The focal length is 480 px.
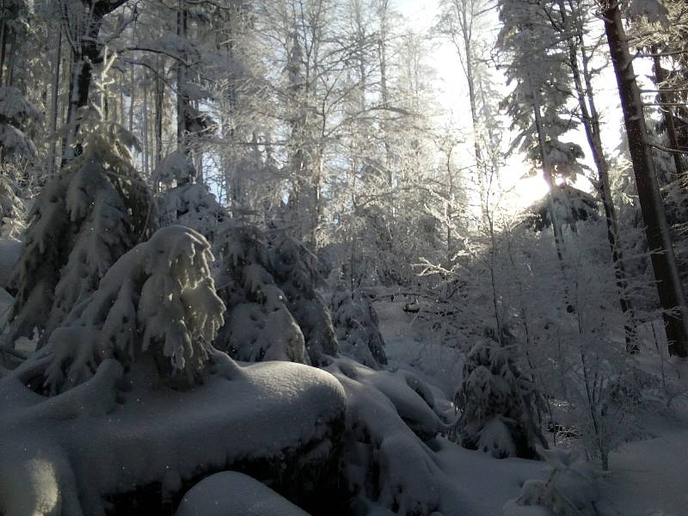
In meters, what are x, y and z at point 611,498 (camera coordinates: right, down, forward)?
(2.35, 2.11, 4.20)

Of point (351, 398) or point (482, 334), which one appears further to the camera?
point (482, 334)

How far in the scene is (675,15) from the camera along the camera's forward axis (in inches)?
353

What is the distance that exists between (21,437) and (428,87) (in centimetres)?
2333

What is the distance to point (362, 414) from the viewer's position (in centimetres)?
481

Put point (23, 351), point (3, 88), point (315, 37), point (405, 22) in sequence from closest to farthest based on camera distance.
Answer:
point (23, 351) < point (315, 37) < point (3, 88) < point (405, 22)

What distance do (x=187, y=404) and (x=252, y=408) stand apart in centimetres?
45

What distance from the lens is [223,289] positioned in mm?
5816

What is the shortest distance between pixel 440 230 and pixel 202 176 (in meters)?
8.20

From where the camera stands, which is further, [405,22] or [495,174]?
[405,22]

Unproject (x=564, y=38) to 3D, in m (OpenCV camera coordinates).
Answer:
(4.16, -4.15, 9.01)

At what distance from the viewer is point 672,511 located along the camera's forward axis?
12.7 feet

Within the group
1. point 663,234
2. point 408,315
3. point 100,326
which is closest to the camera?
point 100,326

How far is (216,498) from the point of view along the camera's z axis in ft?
9.18

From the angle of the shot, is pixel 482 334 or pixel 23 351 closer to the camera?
pixel 23 351

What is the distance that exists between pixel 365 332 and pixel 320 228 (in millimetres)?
2348

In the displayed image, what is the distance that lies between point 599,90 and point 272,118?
772 cm

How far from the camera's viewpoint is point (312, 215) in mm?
9656

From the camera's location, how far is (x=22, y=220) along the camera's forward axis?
1291 cm

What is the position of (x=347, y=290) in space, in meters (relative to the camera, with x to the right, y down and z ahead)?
(0.09, 0.72, 10.66)

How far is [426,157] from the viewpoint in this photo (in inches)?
556

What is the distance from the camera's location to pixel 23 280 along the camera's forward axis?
486 centimetres

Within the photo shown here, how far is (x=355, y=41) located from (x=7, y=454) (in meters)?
9.66
